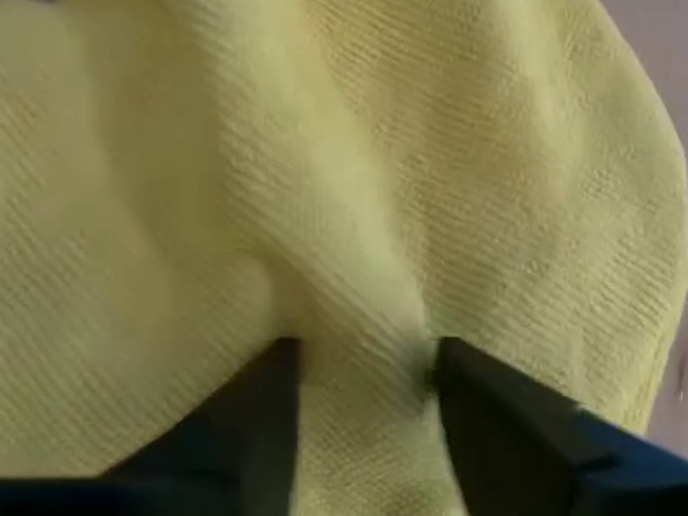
- Of pixel (442, 6) and pixel (141, 383), which has the smaller depth? Answer in a sentence.
- Pixel (141, 383) sits closer.
- Of pixel (529, 119) and pixel (343, 261), which has the smaller depth? Answer in a sentence.
- Pixel (343, 261) sits closer.
- Of pixel (315, 396) and pixel (421, 30), which has the smaller depth? Answer in a sentence.
- Pixel (315, 396) sits closer.
- Give me the depth of pixel (409, 14). In centimetres, please. A rough figure will do. Answer in a sentence.
- That's 13cm.
- Measure the straight-line distance from pixel (529, 119) to pixel (409, 14). In centimetres, please. A rough figure will do. Tell me briefly.
- 3cm or so.
